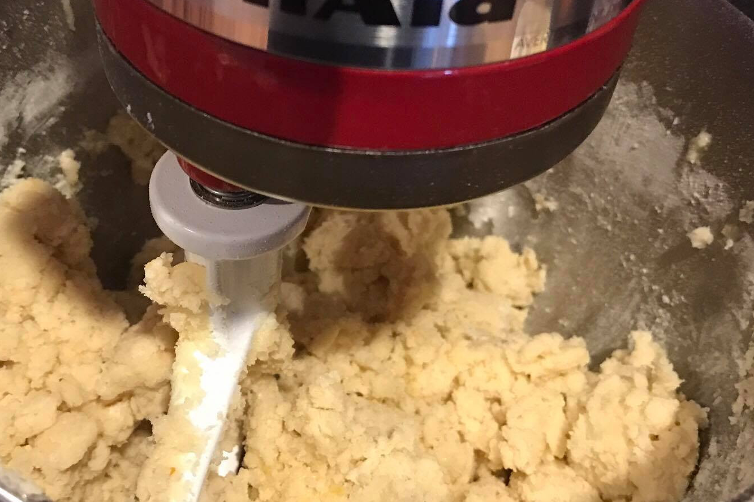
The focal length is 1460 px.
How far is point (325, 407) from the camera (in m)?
0.407
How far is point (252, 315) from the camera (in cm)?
39.0
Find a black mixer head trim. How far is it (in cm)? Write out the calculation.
Position in the image: (345, 162)
Edge pixels: (123, 107), (561, 159)
Span in the image = sqrt((561 - 123)**2 + (159 - 107)**2) = 441 px
Actual span ~ 8.5 cm
Distance from the camera = focal length * actual span / span in the image = 1460 * 8.5 / 441 = 28.1 cm
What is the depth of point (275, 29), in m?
0.263
